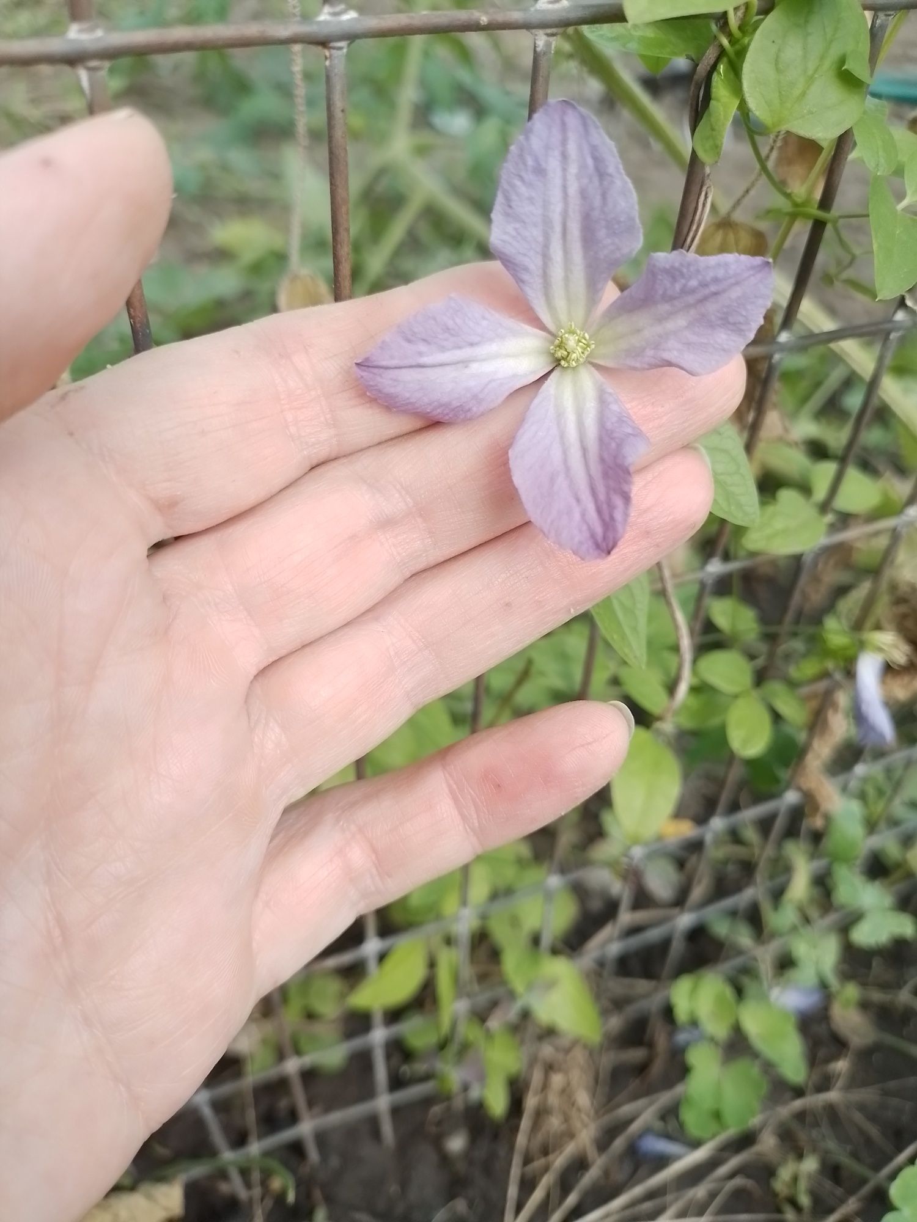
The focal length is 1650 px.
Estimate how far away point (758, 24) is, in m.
0.203
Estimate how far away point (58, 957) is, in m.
0.225
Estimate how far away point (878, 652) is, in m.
0.282
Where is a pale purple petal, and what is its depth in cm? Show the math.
Pixel: (563, 215)
Opposite edges: (561, 100), (563, 325)
Size in pixels = sqrt((563 - 561)^2 + (325 - 100)^2) = 225 px
Actual size: about 2.8 cm
Distance = focal length * actual size / size in pixels = 1650 * 2.8 / 225 = 20.5 cm
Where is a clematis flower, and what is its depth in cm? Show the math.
Pixel: (577, 335)
Opposite edges: (529, 514), (614, 148)
Size in pixels = sqrt((614 - 529)^2 + (514 - 148)^2) = 376 px
Actual size: about 4.9 cm
Distance = focal length * actual size / size in pixels = 1650 * 4.9 / 376 = 21.5 cm
